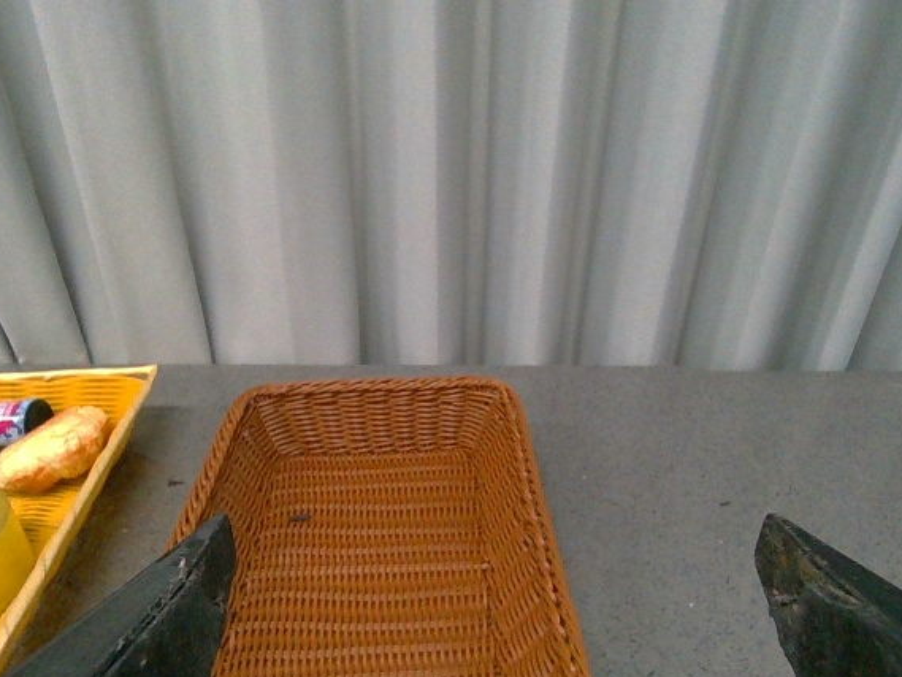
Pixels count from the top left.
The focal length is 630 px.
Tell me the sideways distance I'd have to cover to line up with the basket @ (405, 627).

2.6 centimetres left

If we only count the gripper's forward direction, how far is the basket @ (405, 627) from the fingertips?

19.5 centimetres

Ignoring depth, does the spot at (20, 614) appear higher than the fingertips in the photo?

no

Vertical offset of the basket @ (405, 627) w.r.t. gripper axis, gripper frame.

26.2 centimetres down

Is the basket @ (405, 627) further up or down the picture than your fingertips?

down

